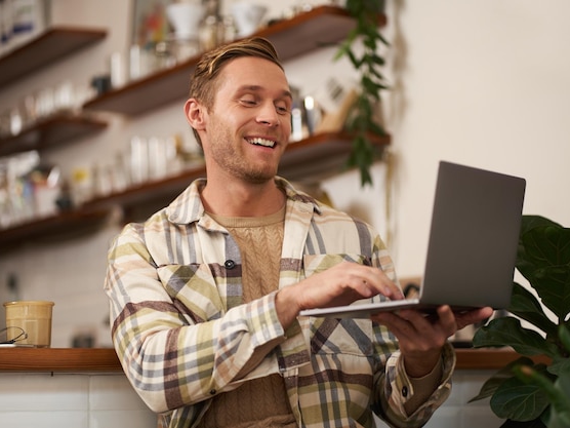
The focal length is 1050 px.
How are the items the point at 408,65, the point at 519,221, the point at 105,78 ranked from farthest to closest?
the point at 105,78 → the point at 408,65 → the point at 519,221

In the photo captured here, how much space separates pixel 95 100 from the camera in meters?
4.82

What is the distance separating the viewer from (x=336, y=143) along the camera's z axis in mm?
3584

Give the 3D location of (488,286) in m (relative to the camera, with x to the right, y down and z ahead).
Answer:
(0.36, 0.13, 1.86)

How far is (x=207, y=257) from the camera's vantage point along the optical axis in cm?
222

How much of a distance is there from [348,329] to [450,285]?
1.66 ft

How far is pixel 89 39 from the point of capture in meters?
5.33

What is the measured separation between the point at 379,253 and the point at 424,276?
0.64m

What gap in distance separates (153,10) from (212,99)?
8.32 feet

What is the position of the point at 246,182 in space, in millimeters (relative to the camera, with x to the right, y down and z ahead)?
(-86, -71, 2330)

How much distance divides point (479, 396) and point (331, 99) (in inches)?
62.6

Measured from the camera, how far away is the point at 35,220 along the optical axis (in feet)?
17.3

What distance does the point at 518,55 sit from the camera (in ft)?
10.5

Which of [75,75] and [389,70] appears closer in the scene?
[389,70]

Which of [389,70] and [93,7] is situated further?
[93,7]

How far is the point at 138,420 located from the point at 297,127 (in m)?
1.71

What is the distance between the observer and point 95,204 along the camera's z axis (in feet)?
16.0

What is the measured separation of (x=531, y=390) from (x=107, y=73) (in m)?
3.32

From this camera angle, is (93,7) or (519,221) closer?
(519,221)

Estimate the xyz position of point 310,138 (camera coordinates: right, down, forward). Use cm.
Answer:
(9, -26, 362)

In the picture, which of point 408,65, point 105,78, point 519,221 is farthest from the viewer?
point 105,78

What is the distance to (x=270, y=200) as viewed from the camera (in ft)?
7.84

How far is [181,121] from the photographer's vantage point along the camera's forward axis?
183 inches
